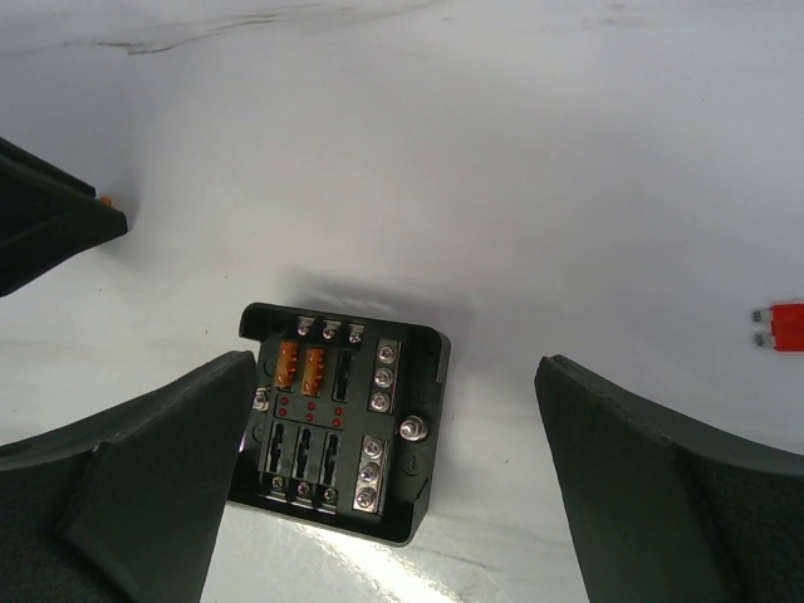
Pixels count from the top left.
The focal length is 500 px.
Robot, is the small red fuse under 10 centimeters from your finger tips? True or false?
False
